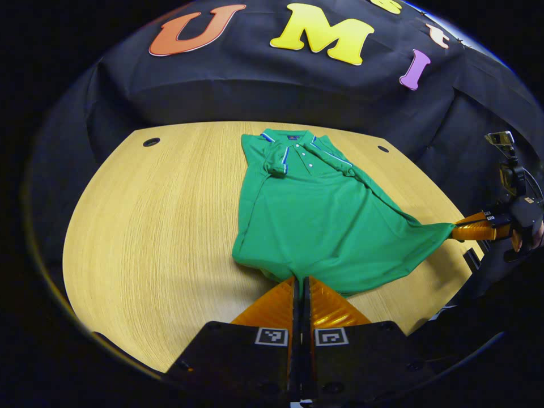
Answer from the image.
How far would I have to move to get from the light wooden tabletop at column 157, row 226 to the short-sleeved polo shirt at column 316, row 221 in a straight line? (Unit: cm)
24.1cm
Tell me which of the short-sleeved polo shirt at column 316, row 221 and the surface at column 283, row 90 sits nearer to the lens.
the short-sleeved polo shirt at column 316, row 221
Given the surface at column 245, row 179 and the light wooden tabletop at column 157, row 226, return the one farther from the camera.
the surface at column 245, row 179
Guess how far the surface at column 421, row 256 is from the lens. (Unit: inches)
7.4in
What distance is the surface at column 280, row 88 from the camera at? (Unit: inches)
19.2in
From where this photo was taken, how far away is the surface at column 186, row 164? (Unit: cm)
34.4cm
